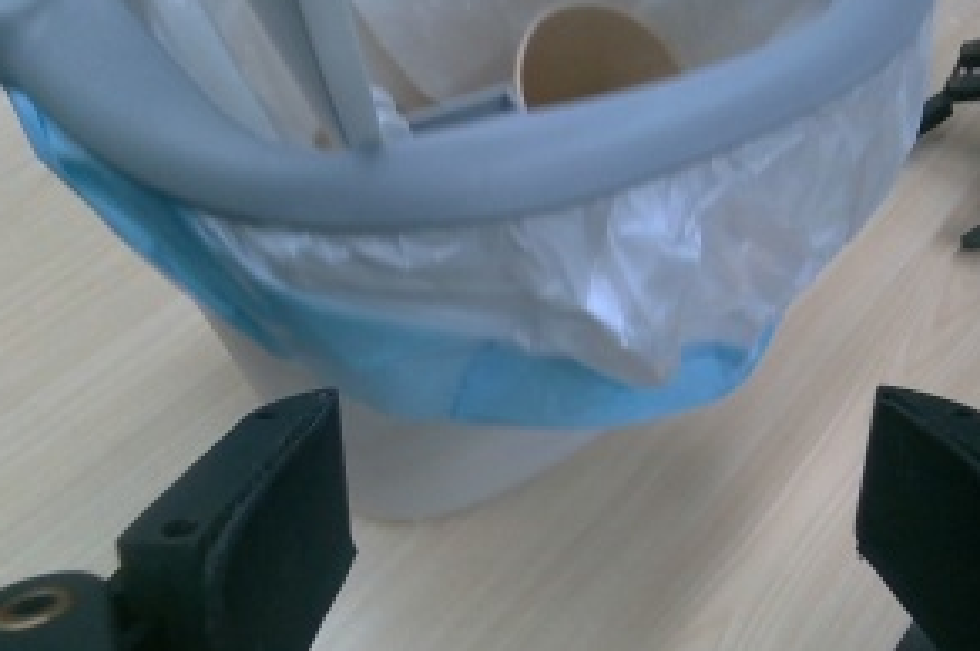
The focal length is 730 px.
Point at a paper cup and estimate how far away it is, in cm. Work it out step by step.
Pixel: (595, 52)
Opposite edges: (518, 67), (651, 33)
Apparent size = sqrt((651 - 518)**2 + (67 - 33)**2) = 137 px
Real size ~ 5.3 cm
Distance from the camera = focal length * real size / apparent size = 730 * 5.3 / 137 = 28.2 cm
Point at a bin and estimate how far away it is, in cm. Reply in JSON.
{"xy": [495, 169], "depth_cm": 11.9}
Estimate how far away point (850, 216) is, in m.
0.209
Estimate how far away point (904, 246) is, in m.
0.448
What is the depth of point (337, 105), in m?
0.106
